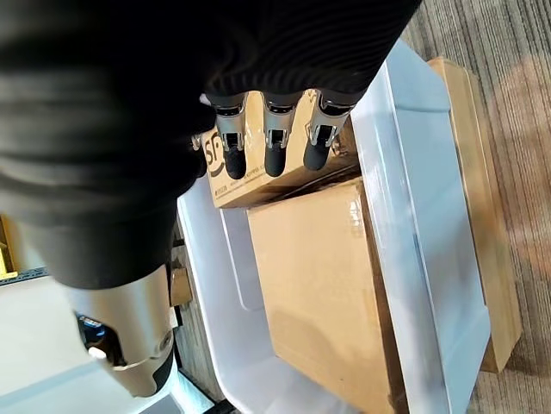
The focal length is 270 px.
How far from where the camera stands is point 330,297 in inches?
13.38

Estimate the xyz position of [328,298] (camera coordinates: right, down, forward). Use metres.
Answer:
(0.085, 0.098, 0.344)

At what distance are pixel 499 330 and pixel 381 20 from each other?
0.55 m

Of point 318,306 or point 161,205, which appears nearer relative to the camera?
point 161,205

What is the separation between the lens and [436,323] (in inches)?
7.91

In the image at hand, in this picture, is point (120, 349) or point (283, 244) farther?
point (283, 244)

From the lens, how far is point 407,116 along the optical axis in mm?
284

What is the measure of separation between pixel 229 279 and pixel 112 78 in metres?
0.48

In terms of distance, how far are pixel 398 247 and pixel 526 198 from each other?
469 mm

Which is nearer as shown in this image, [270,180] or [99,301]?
[99,301]

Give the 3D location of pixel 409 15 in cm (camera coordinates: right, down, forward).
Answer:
(3.6, -4.9, 6.5)

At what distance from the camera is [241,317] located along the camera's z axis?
0.51m

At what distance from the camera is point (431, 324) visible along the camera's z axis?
0.20 m

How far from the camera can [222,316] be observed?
49.2 centimetres

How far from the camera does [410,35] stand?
0.56 meters

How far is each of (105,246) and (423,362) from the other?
224mm

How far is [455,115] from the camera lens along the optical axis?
401mm

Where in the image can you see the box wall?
(414, 216)
